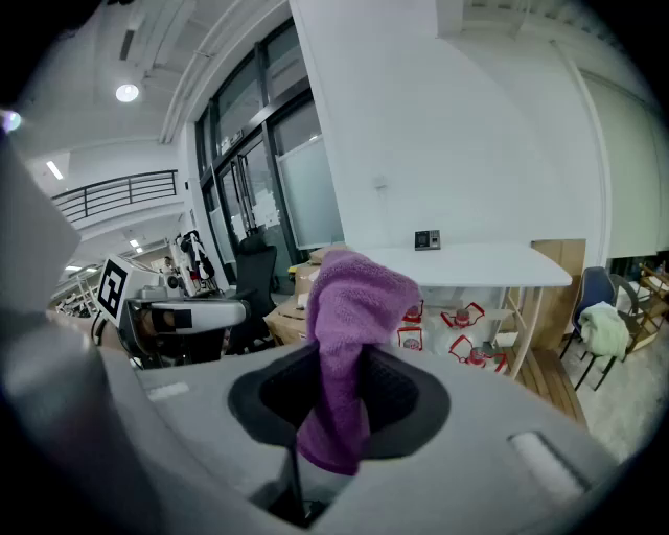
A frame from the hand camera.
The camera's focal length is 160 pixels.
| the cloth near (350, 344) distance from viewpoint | 0.3 feet. |
